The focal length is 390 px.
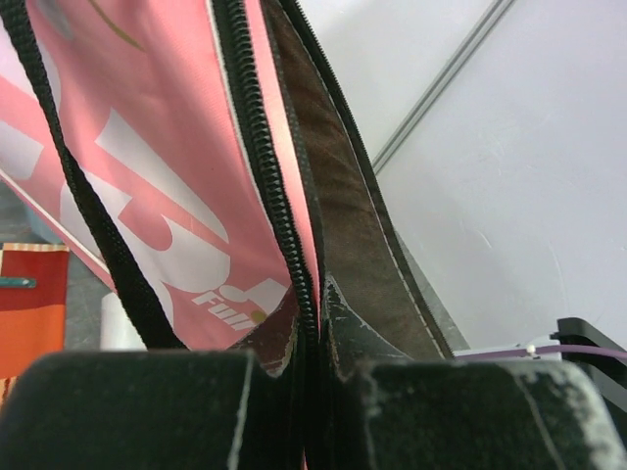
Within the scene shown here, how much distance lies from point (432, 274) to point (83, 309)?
78.1 centimetres

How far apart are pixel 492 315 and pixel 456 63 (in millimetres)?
589

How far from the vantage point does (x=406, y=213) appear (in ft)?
3.473

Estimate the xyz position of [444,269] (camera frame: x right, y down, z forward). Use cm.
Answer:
(31.8, 8.4, 97.6)

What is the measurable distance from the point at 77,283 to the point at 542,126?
2.884 feet

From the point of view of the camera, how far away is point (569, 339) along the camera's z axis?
0.393m

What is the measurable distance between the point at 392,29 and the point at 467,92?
0.246 meters

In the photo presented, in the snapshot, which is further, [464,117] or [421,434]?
[464,117]

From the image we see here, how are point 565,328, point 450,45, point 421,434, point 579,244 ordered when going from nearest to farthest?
point 421,434 → point 565,328 → point 579,244 → point 450,45

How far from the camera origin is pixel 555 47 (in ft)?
2.365

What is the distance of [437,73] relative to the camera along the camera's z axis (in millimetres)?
912

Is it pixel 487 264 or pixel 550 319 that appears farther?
pixel 487 264

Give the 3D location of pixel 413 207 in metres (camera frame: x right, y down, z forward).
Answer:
(0.254, -0.080, 1.034)

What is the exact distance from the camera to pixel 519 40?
2.531 feet

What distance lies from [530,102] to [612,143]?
173 mm

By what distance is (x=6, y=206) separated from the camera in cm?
59.3

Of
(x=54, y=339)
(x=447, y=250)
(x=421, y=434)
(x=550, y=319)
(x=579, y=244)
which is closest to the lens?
(x=421, y=434)

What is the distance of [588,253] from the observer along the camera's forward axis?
28.36 inches

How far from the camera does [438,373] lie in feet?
0.115

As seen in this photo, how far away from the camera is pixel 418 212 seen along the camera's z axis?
1024 mm

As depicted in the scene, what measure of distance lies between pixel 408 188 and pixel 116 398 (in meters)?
1.056

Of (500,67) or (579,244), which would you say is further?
(500,67)

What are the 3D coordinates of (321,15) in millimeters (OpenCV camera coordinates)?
(4, -386, 664)
